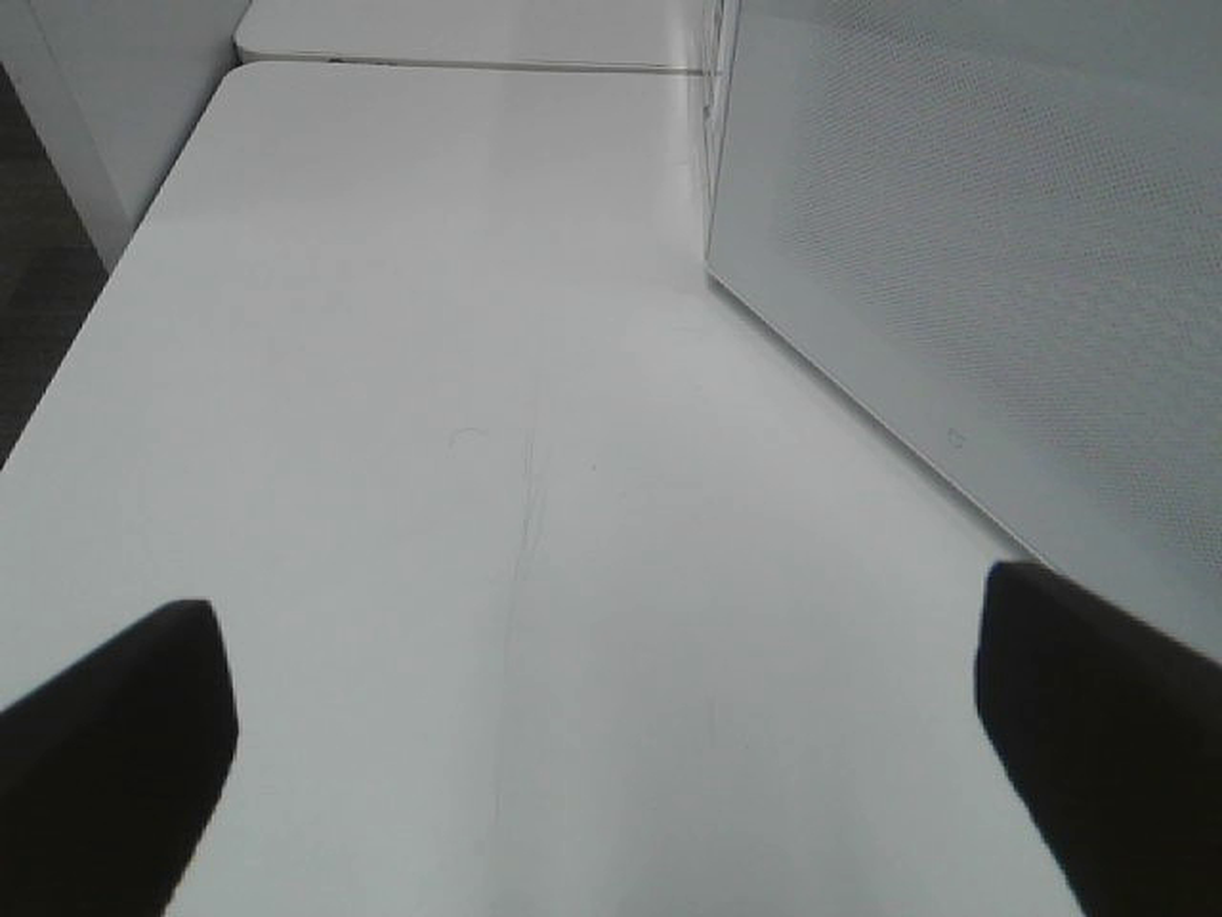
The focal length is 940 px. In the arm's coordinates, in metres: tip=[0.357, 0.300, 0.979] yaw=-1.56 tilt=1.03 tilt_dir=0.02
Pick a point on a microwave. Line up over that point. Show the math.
Microwave: at (965, 195)
Spot straight below the gripper: below the picture
Error right in the picture ≈ 0.140 m
Error up in the picture ≈ 0.244 m
Picture right, in the arm's axes = (cos(yaw), sin(yaw)) = (cos(-1.56), sin(-1.56)) = (0.011, -1.000)
Picture up, in the arm's axes = (-sin(yaw), cos(yaw)) = (1.000, 0.011)
Move = error right · picture right + error up · picture up = 0.140 · (0.011, -1.000) + 0.244 · (1.000, 0.011) = (0.246, -0.137) m
New position = tip + move = (0.357, 0.300) + (0.246, -0.137) = (0.603, 0.163) m
Length of the move = √(0.246² + (-0.137)²) = 0.282 m
Lined up before moving (within 0.02 m)? 0.282 ≥ 0.02, so no
